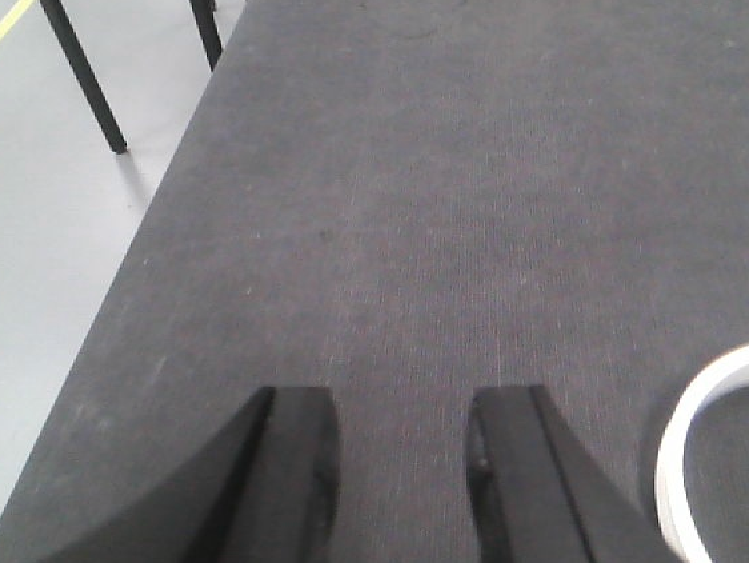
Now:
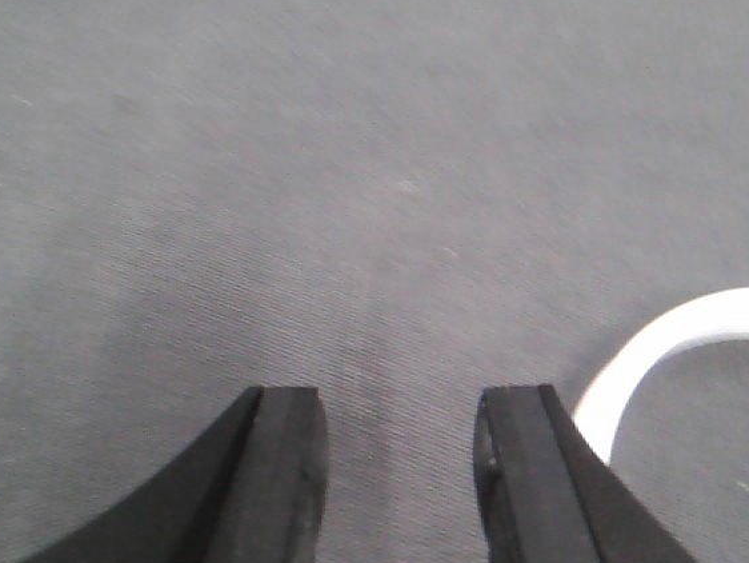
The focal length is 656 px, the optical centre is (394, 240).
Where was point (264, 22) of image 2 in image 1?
[410, 173]
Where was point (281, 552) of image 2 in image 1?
on the gripper
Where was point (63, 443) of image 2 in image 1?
hidden
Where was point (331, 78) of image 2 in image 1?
[460, 208]
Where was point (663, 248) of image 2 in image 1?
[714, 315]
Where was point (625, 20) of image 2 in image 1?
[672, 154]
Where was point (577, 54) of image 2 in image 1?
[638, 180]
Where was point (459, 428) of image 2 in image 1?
hidden
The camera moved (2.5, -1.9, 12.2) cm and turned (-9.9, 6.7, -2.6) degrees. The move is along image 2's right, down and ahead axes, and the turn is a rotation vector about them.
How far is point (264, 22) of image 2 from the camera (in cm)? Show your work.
In image 1: (410, 173)
Lens distortion: small
Corrected for the turn = (410, 173) rotated by (9.9, -6.7, 2.6) degrees = (338, 54)
Parallax in x = 338 - 264 = 74 px
Pixels from centre = 338 - 394 = -56 px
Depth = (focal length * move right - pixels from centre * move ahead) / parallax = (656 * 2.5 - (-56) * 12.2) / 74 = (1640 - (-683.2)) / 74 = 2323.2 / 74 = 31.4 cm
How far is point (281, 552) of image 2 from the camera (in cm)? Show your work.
In image 1: it moves with the camera, so can't triangulate
Depth ≈ 7.2 cm
